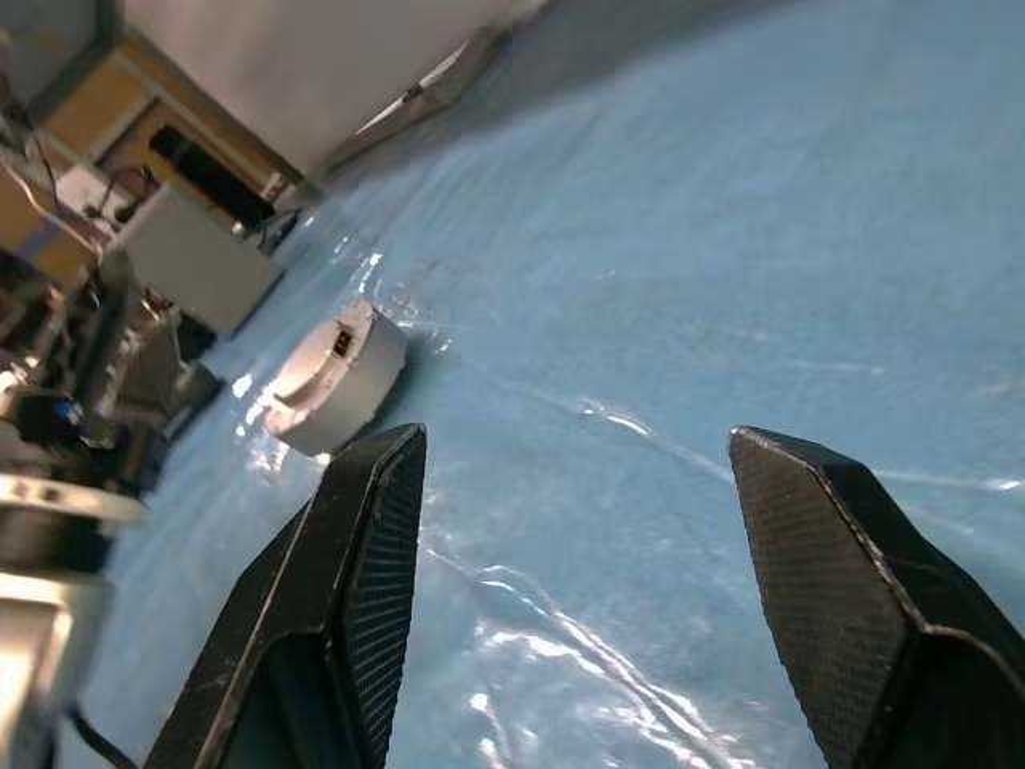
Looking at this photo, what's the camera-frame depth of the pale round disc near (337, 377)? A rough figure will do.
I'd estimate 13 in.

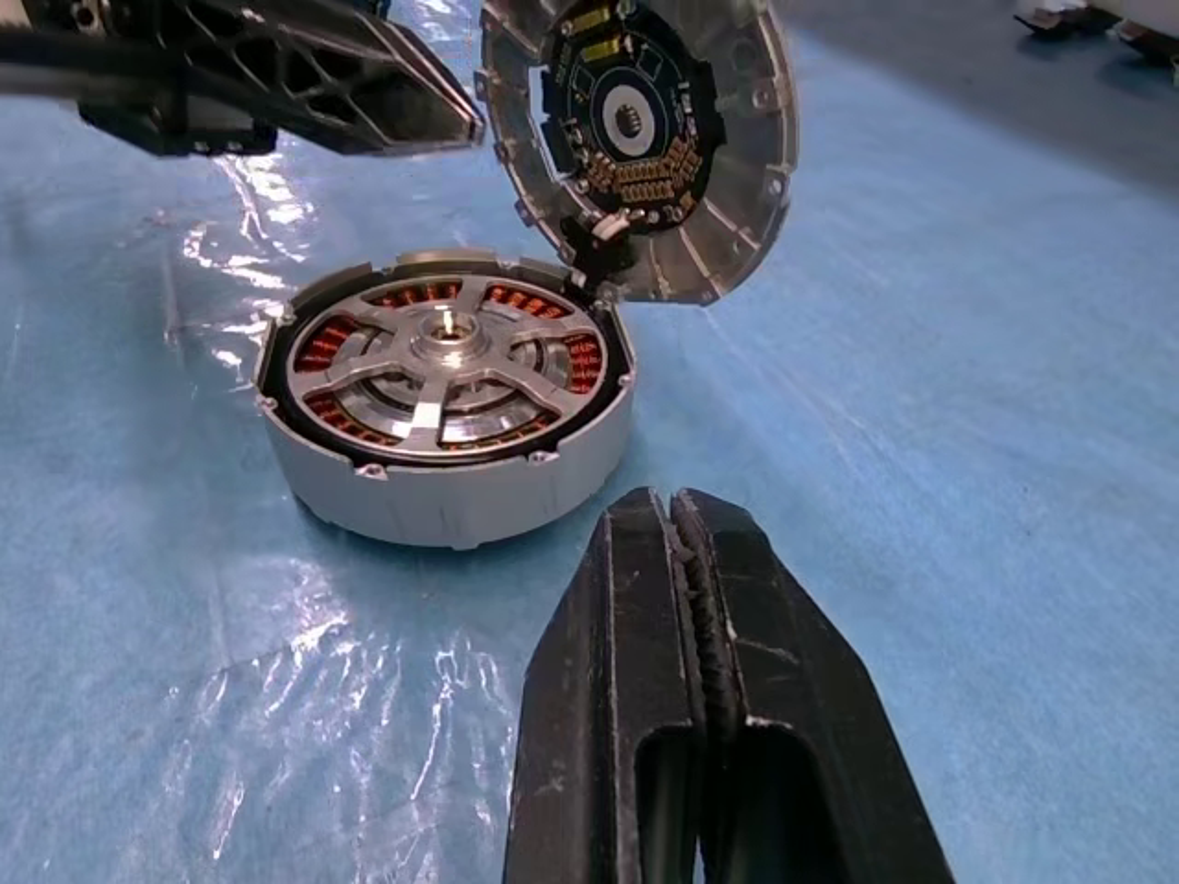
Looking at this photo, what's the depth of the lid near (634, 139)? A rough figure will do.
I'd estimate 7 in.

